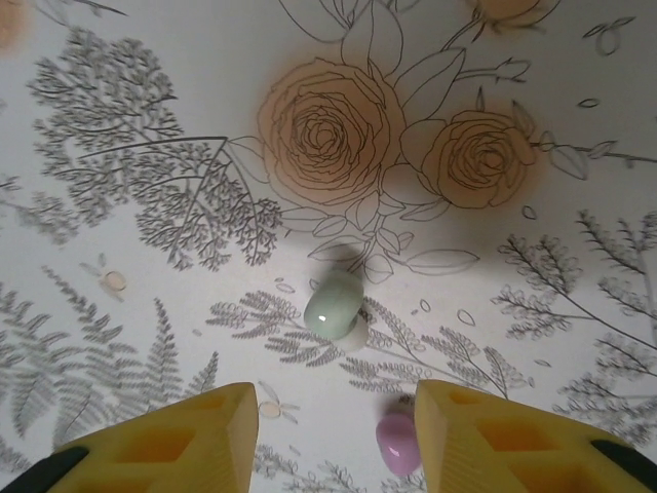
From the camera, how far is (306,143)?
112 millimetres

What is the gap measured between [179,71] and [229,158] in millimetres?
27

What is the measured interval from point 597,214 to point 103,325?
0.167 m

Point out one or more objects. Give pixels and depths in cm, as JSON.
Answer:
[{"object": "pink earbud", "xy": [398, 443], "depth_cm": 13.2}, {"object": "loose mint earbud", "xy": [334, 304], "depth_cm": 11.5}]

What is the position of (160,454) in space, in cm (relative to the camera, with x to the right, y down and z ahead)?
(-3.1, 3.7, 7.1)

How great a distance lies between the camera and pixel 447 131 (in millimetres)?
105

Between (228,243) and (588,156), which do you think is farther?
(228,243)

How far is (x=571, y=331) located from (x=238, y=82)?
12.1 cm

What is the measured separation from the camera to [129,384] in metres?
0.159

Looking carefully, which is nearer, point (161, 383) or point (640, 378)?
point (640, 378)

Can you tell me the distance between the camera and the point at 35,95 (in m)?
0.119

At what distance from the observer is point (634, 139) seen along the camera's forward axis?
0.324 ft

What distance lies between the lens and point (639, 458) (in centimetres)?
5.8

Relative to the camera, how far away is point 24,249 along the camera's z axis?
0.463ft

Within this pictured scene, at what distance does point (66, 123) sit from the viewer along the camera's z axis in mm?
121

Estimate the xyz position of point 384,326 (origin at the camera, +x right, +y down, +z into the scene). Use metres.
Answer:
(0.017, 0.026, 0.130)

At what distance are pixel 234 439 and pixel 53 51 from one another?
11.6 cm

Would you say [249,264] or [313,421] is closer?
[249,264]
